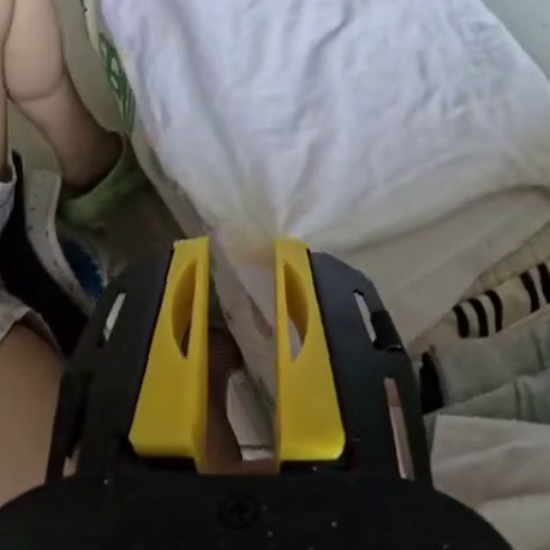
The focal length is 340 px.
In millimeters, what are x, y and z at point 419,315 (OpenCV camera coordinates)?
(103, 29, 228)

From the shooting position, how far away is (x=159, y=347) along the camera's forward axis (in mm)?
77

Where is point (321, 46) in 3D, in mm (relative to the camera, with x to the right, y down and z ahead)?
(42, -187, 239)

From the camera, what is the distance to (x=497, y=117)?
24.1cm

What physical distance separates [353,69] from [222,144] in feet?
0.408

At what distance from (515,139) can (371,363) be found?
28.4 centimetres

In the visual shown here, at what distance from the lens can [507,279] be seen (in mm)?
245

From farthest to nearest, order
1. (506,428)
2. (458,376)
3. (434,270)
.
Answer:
(434,270) → (458,376) → (506,428)

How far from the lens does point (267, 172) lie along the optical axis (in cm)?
23.2

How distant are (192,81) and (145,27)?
0.089 metres

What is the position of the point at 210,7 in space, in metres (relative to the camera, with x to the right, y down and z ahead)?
(-0.053, -0.238, 0.240)

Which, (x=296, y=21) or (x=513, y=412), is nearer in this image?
(x=513, y=412)

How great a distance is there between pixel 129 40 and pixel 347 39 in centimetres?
20.1

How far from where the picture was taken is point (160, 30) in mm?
243

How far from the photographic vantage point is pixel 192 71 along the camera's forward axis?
0.238 meters

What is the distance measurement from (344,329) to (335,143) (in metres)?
0.186

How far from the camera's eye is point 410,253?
0.230 m

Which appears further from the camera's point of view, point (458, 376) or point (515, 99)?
point (515, 99)

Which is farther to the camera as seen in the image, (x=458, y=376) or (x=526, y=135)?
(x=526, y=135)

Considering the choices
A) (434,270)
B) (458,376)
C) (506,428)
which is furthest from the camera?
(434,270)

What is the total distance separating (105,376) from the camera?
7.0 cm

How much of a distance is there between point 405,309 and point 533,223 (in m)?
0.145

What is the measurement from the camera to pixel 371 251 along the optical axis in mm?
230
